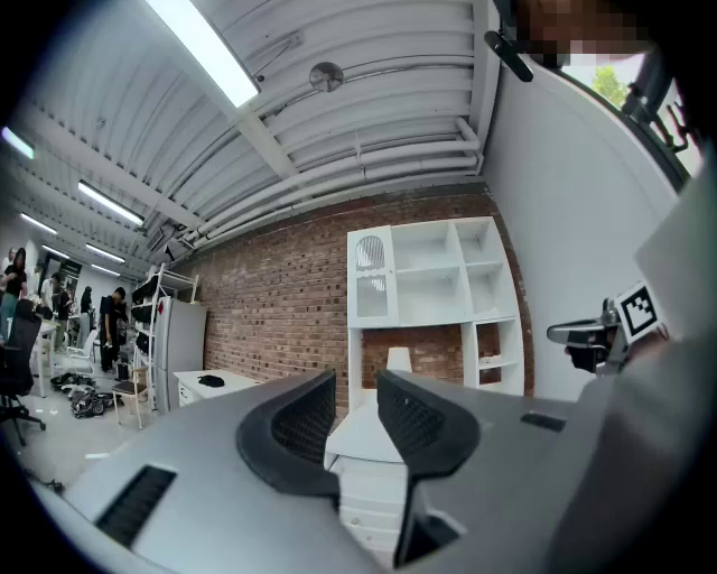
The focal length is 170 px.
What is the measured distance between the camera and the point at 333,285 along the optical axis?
145.6 cm

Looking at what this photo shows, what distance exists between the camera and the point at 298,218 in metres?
1.824

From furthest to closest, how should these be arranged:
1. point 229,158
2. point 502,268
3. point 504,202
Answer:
1. point 229,158
2. point 504,202
3. point 502,268

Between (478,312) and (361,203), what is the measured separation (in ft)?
4.722

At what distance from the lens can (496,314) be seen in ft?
2.574

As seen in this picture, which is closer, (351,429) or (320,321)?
(351,429)

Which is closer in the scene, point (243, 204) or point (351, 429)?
point (351, 429)

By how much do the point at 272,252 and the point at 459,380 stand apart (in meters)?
2.135

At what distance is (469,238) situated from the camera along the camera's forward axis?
1144 millimetres

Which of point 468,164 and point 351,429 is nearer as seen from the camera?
point 351,429

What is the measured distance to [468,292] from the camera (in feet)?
2.826

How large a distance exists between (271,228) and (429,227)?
181.0 centimetres

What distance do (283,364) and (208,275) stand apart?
200.7 cm

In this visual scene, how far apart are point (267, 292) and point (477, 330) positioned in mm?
1935

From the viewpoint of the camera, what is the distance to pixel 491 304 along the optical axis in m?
1.007

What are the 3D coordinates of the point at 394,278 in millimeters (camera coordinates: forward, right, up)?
(981, 217, 38)

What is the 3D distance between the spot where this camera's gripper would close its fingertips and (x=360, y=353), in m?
1.130

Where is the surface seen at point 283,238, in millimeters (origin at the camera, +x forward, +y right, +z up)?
(1798, -843, 534)

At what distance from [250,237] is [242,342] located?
1357 mm

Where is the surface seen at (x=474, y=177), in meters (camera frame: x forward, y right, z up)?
(1.355, 1.191, 1.101)

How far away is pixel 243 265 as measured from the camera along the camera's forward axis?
1.898 meters

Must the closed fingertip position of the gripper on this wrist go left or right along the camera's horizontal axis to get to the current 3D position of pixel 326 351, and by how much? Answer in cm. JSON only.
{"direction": "left", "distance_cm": 26.5}

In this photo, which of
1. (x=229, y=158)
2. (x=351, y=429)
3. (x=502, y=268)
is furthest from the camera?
(x=229, y=158)

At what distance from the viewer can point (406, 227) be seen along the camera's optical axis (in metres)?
1.075

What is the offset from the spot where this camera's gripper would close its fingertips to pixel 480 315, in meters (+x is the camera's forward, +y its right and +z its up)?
(0.700, 0.667, -0.116)

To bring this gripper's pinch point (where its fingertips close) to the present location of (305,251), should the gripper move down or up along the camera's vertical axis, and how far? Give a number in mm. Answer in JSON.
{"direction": "up", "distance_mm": 392}

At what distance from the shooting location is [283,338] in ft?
4.777
